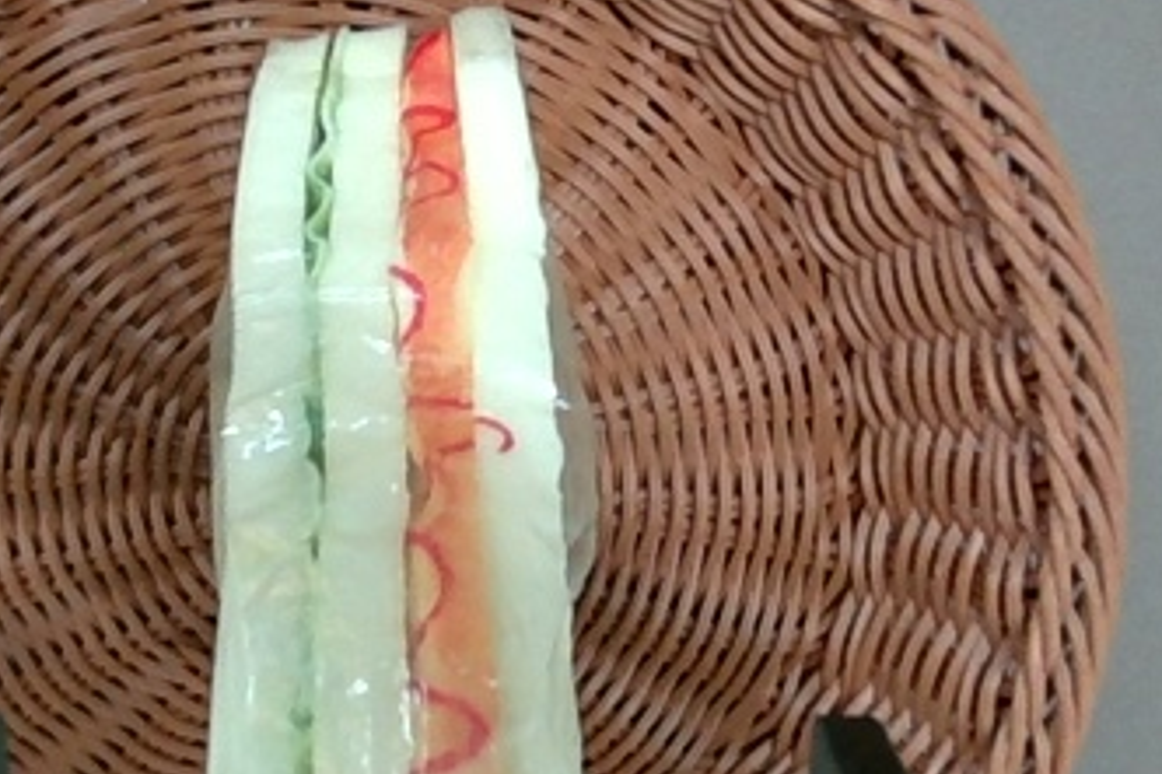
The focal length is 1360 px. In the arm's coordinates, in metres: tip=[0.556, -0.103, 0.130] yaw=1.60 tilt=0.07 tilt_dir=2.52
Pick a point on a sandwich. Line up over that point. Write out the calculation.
Sandwich: at (397, 530)
Going straight down, the gripper lands at: (421, 709)
Gap right in the image: about -0.002 m
Gap up in the image: about 0.020 m
Image right, in the arm's axes = (cos(yaw), sin(yaw)) = (cos(1.60), sin(1.60)) = (-0.029, 1.000)
Image up, in the arm's axes = (-sin(yaw), cos(yaw)) = (-1.000, -0.029)
Move = gap right * image right + gap up * image up = -0.002 * (-0.029, 1.000) + 0.020 * (-1.000, -0.029) = (-0.020, -0.003) m
New position = tip + move = (0.556, -0.103) + (-0.020, -0.003) = (0.536, -0.106) m
Length of the move = sqrt((-0.020)^2 + (-0.003)^2) = 0.02022 m
Lined up to begin with (within 0.02 m)? 0.02022 >= 0.02, so no
